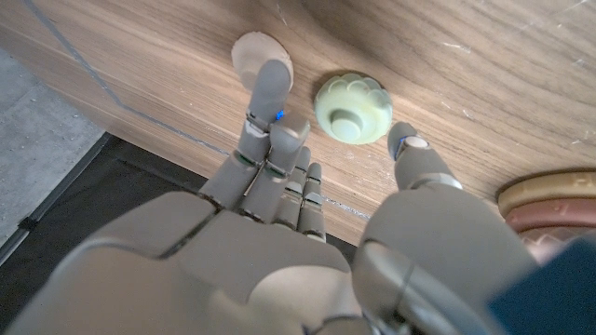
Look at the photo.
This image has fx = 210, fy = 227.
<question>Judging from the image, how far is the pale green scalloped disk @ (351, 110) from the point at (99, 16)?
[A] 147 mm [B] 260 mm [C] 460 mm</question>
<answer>B</answer>
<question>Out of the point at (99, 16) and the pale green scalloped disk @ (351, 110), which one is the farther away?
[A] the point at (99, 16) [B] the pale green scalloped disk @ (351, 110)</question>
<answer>A</answer>
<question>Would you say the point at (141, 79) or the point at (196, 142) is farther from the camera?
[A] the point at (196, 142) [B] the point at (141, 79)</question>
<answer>A</answer>
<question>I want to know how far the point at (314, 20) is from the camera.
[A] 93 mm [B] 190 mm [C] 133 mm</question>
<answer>C</answer>
